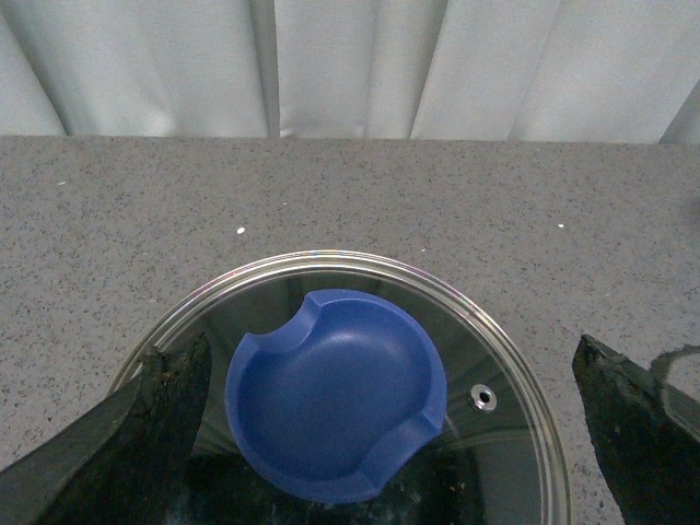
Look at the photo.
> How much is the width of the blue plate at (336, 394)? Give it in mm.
Around 58 mm, I'd say.
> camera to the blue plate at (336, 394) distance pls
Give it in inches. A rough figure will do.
The blue plate at (336, 394) sits about 5 in away.
